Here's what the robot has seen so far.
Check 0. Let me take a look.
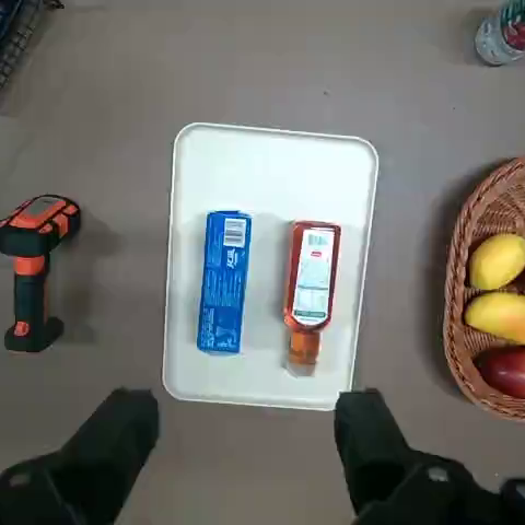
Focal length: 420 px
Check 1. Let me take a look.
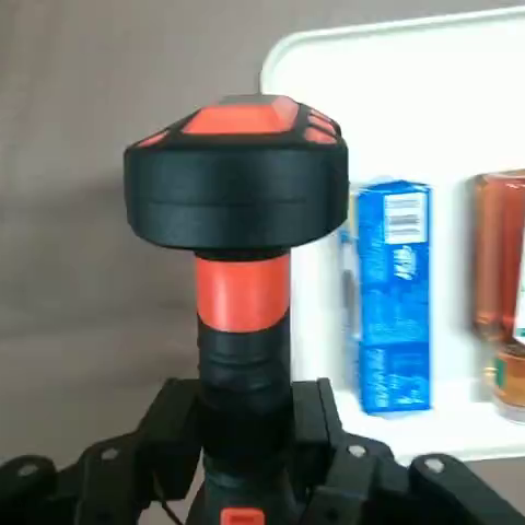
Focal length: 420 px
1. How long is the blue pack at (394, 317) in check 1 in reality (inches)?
6.9 inches
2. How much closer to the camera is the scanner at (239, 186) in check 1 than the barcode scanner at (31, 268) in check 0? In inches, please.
16.4 inches
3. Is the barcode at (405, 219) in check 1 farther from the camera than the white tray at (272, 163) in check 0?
no
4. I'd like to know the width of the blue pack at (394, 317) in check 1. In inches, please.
2.1 inches
